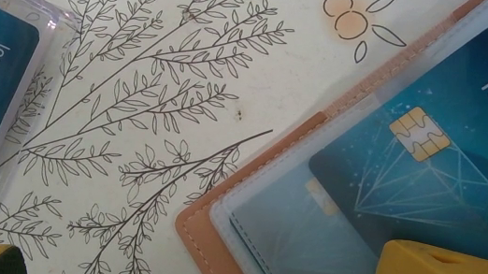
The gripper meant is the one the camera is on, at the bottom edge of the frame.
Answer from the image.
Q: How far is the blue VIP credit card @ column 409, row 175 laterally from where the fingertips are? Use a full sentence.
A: The arm's lateral step to align the jaws with the blue VIP credit card @ column 409, row 175 is 5.4 cm to the right.
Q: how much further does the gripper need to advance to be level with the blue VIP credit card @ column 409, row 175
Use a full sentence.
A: Projected onto the approach axis, the distance from the fingertips to the blue VIP credit card @ column 409, row 175 comes to 1.0 cm.
